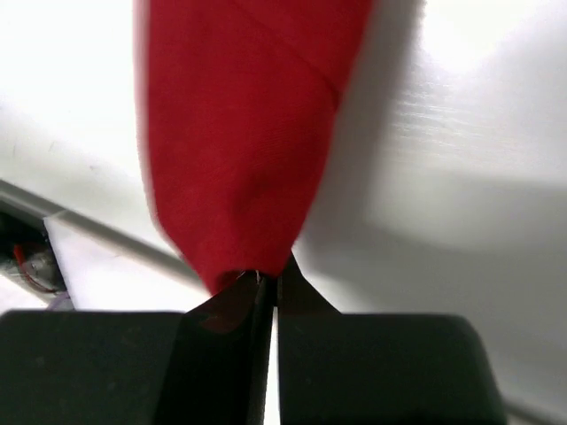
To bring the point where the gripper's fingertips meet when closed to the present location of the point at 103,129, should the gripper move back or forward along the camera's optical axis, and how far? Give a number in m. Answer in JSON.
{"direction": "forward", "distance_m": 0.069}

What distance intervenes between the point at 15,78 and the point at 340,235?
26.7 cm

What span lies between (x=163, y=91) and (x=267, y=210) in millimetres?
70

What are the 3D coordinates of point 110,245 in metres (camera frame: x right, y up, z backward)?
(-0.132, -0.026, -0.253)

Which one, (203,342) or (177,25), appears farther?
(177,25)

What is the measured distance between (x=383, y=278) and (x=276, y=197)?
0.198 feet

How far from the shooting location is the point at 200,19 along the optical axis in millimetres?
130

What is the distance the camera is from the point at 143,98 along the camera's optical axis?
0.507 feet

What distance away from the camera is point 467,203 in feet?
0.400

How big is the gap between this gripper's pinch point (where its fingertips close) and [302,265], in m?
0.026

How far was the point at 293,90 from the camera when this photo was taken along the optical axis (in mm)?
121

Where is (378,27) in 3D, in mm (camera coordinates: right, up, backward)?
(30, 62, -117)

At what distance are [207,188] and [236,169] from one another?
0.060 ft

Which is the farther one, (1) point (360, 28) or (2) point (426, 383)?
(1) point (360, 28)

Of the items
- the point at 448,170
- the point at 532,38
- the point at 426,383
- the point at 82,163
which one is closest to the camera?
the point at 426,383

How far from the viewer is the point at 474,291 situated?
0.132 metres

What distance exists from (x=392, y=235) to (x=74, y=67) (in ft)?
0.695

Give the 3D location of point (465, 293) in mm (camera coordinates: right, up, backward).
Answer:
(67, -32, -134)

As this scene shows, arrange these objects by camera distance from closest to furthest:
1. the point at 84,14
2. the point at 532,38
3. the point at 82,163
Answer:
1. the point at 532,38
2. the point at 84,14
3. the point at 82,163

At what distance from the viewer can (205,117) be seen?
0.458 feet

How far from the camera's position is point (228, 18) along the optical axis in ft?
0.411

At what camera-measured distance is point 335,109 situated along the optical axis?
0.126 metres

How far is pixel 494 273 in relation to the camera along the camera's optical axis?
0.411 ft

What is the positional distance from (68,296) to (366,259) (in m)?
0.304

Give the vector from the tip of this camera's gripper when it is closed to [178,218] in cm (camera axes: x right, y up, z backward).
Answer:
(-4.5, 1.5, -0.8)

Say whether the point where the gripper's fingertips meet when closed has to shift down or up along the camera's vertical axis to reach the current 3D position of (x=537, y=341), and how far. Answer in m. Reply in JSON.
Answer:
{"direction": "down", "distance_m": 0.029}
